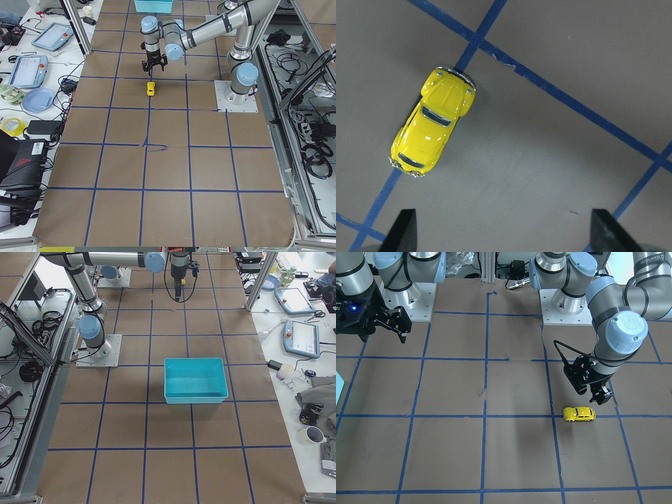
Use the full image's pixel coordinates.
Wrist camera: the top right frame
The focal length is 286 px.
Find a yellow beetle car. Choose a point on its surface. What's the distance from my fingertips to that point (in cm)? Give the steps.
Where the fingertips would meet: at (501, 215), depth: about 16.0 cm
Yellow beetle car: at (433, 122), depth: about 25.7 cm
Forward = object depth - fingertip depth = 25.7 - 16.0 = 9.7 cm
Right of the fingertips: about -5.4 cm
Down from the fingertips: about -4.9 cm
Total distance = sqrt(forward^2 + right^2 + down^2) = sqrt(9.7^2 + (-5.4)^2 + (-4.9)^2) = 12.1 cm
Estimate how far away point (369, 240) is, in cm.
32.6
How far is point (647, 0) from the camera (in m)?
0.27
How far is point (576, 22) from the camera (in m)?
0.28
